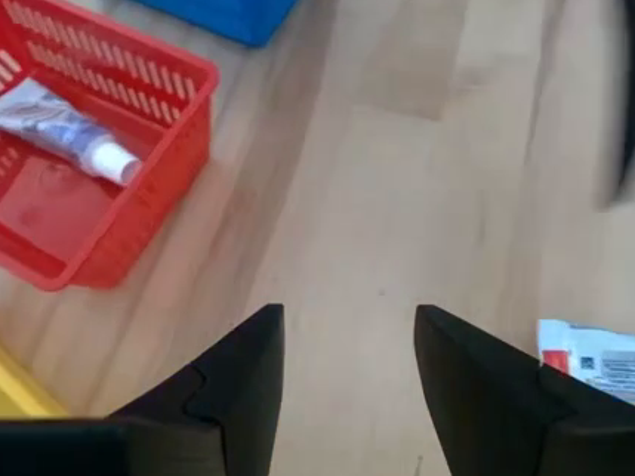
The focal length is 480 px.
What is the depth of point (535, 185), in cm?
23.9
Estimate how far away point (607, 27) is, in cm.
27.5
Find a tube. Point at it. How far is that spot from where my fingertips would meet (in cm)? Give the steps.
Where the fingertips would meet: at (353, 330), depth ≈ 11.0 cm
Tube: at (30, 111), depth ≈ 24.8 cm
Ahead = object depth - fingertip depth = 24.8 - 11.0 = 13.8 cm
Right of the fingertips ≈ -15.6 cm
Down from the fingertips ≈ -9.0 cm
Straight-line distance = √(ahead² + right² + down²) = √(13.8² + (-15.6)² + (-9.0)²) = 22.7 cm
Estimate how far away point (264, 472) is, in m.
0.085
